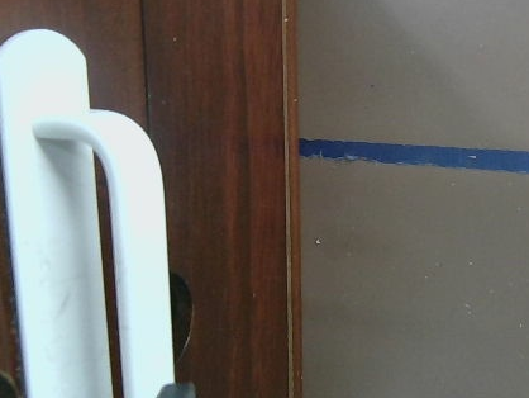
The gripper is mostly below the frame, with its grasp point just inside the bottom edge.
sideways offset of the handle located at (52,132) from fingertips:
Left: 8.3 centimeters.
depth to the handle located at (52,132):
15.3 centimeters.
